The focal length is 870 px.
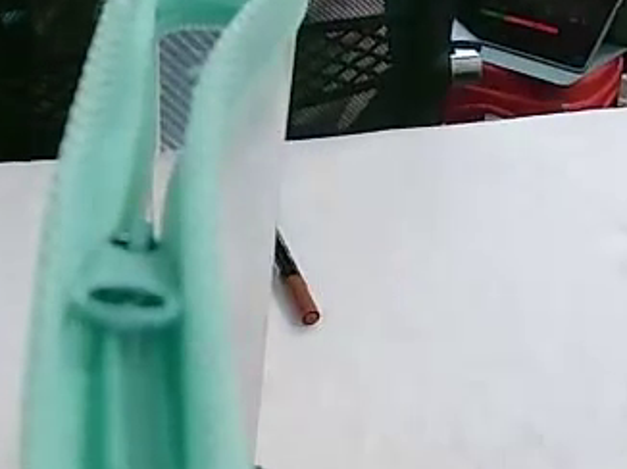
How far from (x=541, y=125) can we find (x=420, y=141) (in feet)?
0.249

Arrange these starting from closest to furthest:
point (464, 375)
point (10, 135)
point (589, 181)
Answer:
point (464, 375)
point (589, 181)
point (10, 135)

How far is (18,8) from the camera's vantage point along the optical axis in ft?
2.389

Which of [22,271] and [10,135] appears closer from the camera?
[22,271]

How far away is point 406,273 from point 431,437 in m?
0.103

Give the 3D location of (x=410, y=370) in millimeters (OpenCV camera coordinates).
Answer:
(40, 56, 359)

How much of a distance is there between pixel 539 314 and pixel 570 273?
36 millimetres

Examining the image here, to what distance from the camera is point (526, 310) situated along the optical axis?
1.300 ft

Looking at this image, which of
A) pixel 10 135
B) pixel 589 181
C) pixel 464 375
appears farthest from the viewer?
pixel 10 135

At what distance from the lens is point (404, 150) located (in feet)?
1.682

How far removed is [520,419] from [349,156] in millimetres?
210

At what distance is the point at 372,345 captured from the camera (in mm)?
370

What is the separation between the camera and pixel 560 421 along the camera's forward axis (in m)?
0.340

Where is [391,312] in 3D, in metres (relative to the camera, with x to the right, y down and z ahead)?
(0.034, 0.035, 0.390)

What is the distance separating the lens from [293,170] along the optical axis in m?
0.491

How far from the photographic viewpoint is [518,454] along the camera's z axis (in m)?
0.325

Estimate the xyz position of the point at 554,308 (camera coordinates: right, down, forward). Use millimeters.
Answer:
(106, 33, 399)

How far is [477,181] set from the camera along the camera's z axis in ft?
1.601

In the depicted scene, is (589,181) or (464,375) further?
(589,181)

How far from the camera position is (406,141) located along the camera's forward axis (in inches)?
20.52

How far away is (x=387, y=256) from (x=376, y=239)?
15mm

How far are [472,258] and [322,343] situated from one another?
9.8 cm
